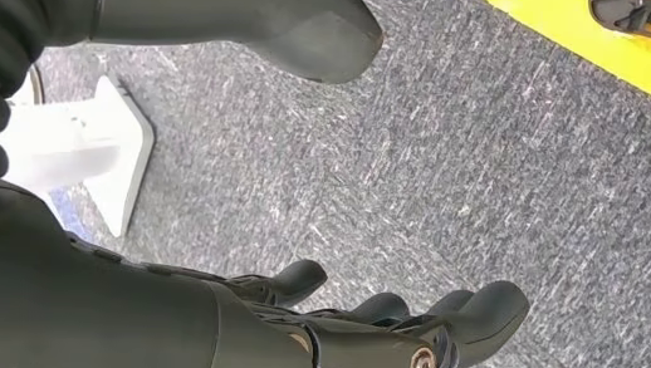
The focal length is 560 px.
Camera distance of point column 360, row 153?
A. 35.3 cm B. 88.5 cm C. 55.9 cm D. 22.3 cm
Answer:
C. 55.9 cm
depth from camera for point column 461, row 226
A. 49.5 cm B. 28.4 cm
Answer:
A. 49.5 cm
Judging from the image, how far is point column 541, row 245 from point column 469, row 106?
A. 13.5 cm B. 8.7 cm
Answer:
A. 13.5 cm
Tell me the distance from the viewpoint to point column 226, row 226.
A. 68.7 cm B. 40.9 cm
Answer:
A. 68.7 cm
